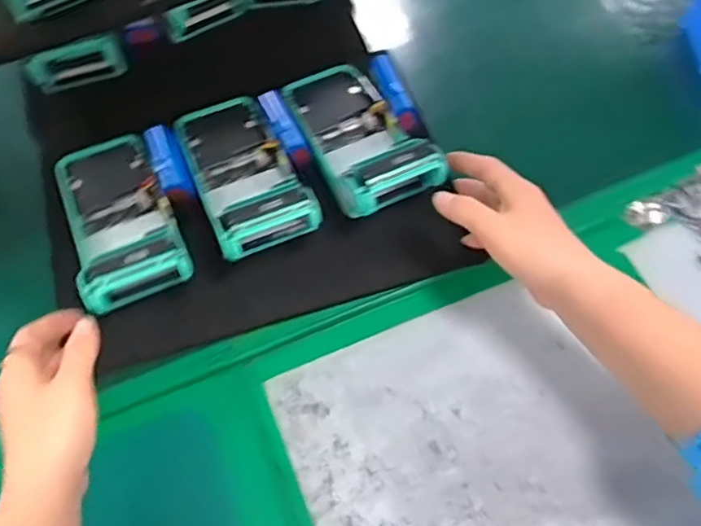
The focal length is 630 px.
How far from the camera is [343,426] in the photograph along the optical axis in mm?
477

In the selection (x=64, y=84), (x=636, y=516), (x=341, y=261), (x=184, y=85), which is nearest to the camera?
(x=636, y=516)

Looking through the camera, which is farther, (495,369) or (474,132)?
(474,132)

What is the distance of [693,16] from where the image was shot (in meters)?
0.667

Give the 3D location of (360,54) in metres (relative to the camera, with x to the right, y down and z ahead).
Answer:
(0.010, -0.221, 0.665)

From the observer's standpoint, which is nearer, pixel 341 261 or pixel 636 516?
pixel 636 516

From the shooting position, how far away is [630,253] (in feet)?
1.824

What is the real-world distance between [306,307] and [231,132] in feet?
0.566

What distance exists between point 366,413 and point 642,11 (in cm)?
52.8

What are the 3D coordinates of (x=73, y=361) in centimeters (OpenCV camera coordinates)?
(-17.9, 6.4, 39.7)

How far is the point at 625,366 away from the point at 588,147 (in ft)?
1.054

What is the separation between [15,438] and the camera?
36.9 centimetres

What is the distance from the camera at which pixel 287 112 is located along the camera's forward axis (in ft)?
1.825

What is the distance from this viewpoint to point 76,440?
1.240 ft

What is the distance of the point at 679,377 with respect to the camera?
0.398 m

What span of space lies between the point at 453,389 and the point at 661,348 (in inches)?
6.04

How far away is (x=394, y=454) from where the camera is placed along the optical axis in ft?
1.534

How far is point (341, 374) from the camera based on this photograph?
0.498 meters

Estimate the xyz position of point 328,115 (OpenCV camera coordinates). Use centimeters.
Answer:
(-2.1, -13.7, 58.1)

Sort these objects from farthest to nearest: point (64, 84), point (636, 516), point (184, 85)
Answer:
point (184, 85)
point (64, 84)
point (636, 516)

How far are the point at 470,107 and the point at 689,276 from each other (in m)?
0.314

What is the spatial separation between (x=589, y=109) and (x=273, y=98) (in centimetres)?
32.9
